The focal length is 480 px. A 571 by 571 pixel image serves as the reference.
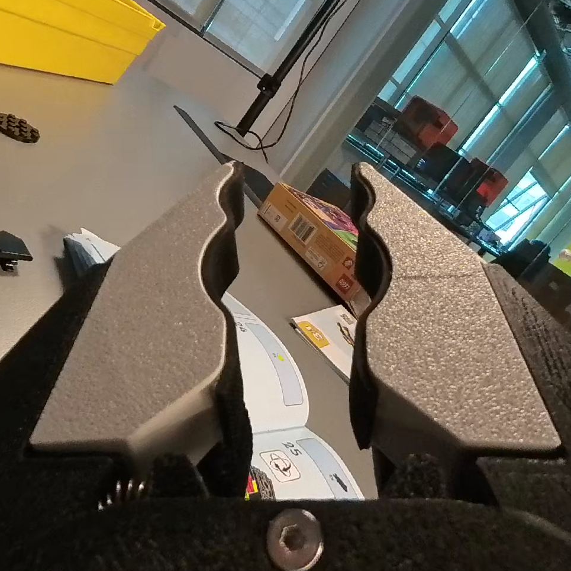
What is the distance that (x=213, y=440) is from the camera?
80 millimetres

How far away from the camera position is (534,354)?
0.252ft

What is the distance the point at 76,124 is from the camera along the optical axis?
414mm

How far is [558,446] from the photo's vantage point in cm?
6.6

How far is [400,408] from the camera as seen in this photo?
71mm

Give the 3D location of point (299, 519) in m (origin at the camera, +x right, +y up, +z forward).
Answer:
(0.002, -0.025, 0.057)

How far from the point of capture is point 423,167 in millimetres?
4292

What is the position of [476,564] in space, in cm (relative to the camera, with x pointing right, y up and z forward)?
(1.9, -2.7, 5.3)

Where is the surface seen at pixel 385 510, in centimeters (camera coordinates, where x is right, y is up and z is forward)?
(1.1, -2.4, 5.7)

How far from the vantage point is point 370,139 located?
12.357ft

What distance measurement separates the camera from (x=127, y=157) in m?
0.43

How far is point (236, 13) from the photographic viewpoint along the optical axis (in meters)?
3.05
